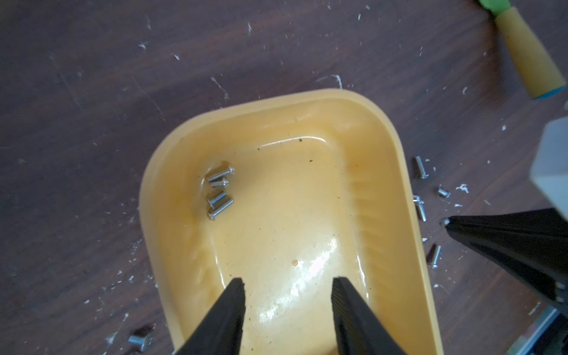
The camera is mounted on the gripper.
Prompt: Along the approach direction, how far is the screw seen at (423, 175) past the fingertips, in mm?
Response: 129 millimetres

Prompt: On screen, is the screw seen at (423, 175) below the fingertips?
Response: no

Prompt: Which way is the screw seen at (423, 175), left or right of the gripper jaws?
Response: right

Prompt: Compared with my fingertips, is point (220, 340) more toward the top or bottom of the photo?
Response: bottom

